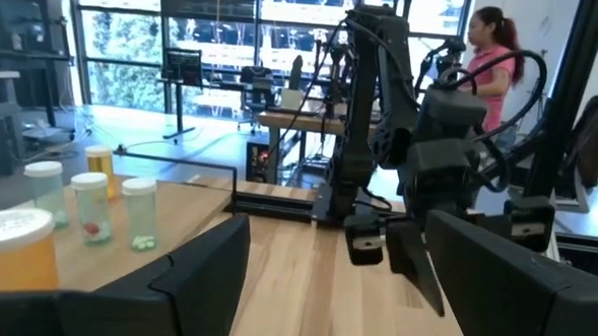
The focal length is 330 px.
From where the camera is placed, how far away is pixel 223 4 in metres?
3.797

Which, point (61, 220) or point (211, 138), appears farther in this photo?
point (211, 138)

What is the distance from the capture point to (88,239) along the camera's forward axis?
0.972 ft

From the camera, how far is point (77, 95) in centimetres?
400.9

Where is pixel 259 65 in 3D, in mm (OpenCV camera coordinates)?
(-457, -1190, 3832)

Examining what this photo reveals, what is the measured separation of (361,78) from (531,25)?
3.853 m

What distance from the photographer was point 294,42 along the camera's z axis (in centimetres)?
374.2

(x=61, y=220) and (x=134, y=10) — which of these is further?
(x=134, y=10)

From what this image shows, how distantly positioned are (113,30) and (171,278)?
4854mm

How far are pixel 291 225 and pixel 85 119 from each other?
164.56 inches

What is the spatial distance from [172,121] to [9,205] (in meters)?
2.152

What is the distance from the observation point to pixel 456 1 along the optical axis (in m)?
3.456

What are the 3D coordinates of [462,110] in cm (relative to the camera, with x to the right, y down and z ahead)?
(16.2, -5.7, 32.0)

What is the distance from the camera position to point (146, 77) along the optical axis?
4115 millimetres

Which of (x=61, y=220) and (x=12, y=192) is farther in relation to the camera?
(x=12, y=192)

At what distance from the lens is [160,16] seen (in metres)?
3.919

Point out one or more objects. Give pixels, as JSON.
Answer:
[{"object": "person", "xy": [487, 45]}]

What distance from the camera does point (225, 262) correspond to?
3.27 inches
